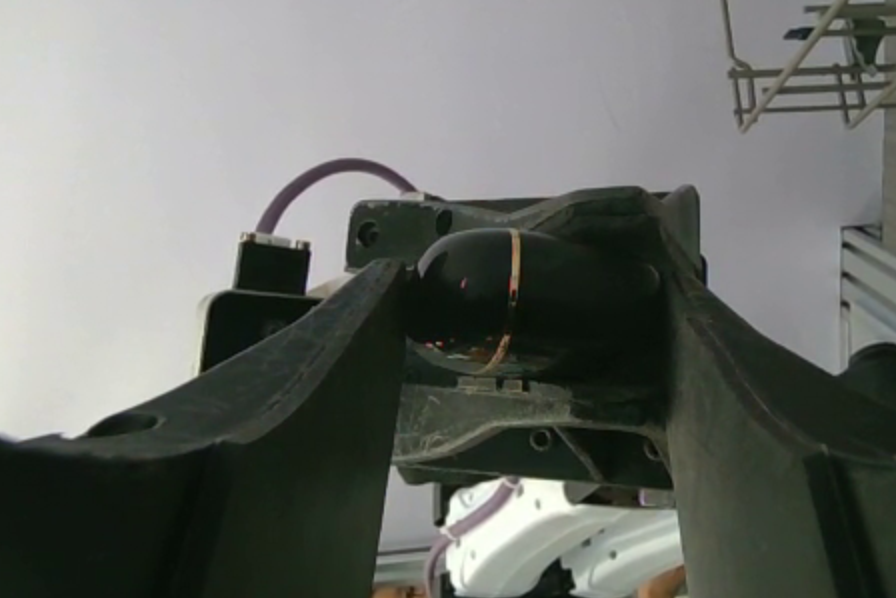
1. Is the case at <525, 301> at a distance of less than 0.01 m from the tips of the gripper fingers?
Nope.
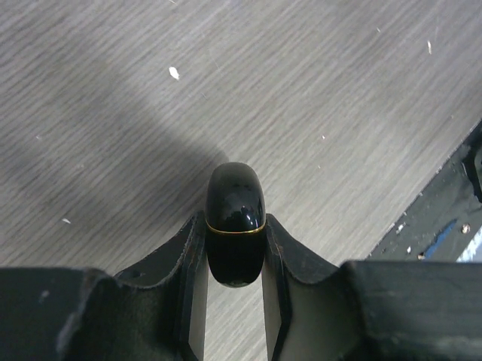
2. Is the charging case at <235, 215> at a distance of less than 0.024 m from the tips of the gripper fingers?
Nope.
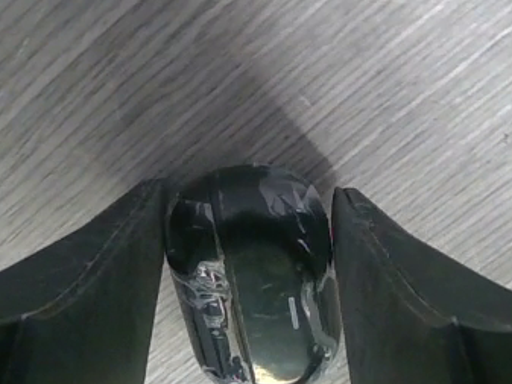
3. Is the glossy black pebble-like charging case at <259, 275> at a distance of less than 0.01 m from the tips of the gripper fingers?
Nope.
